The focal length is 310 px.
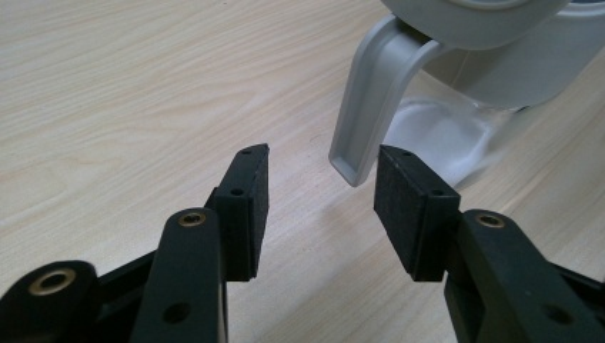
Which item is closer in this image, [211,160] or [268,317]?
[268,317]

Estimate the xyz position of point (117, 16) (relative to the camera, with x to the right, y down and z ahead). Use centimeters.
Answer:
(-16.5, -13.8, 27.4)

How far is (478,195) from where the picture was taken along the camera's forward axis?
0.17 meters

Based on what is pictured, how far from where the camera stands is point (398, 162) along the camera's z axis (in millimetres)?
96

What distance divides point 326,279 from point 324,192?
4.8 centimetres

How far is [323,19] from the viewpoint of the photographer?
0.28 meters

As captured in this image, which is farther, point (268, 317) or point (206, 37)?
point (206, 37)

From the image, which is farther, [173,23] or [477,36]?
[173,23]

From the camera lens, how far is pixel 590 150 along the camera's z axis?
198 mm

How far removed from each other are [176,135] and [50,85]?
0.357 feet

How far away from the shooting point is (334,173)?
181 mm

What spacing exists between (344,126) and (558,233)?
0.432 feet

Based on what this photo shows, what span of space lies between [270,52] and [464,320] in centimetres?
23.1

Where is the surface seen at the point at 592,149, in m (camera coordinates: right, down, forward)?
(0.188, -0.015, 0.199)

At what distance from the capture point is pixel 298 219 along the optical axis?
16.3 cm

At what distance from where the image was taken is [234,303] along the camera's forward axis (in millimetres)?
137

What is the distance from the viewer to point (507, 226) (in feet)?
0.24
